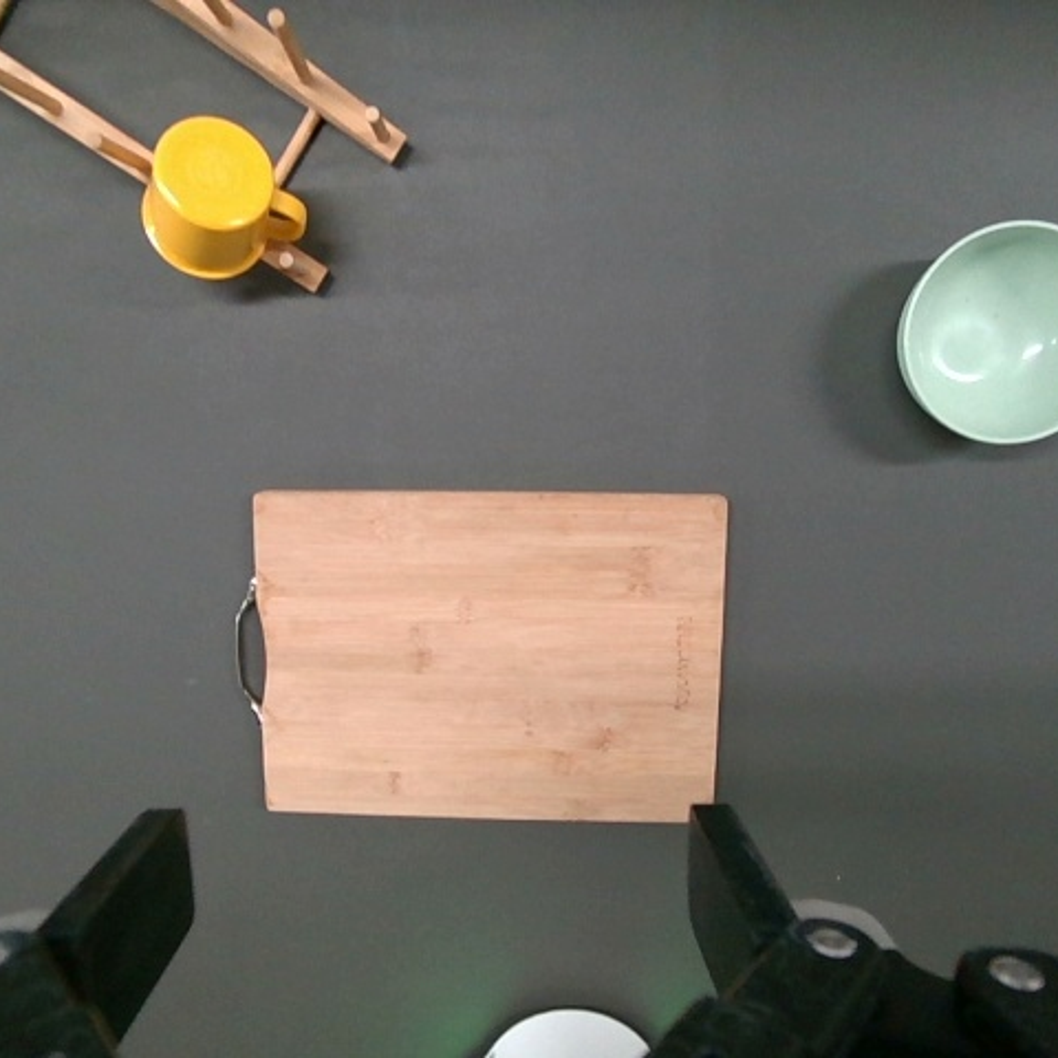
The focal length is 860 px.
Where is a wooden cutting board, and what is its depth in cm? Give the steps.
Pixel: (492, 655)
Endpoints: (266, 654), (720, 658)
Apparent span = sqrt((720 - 266)^2 + (658 - 654)^2) = 454 px
Actual span ≈ 32.6 cm
Depth = focal length * actual span / apparent span = 860 * 32.6 / 454 = 61.8 cm
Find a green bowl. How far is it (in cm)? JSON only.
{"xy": [1010, 340], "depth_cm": 56.4}
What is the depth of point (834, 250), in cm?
57.1
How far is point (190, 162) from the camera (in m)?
0.479
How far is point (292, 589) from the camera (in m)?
0.612
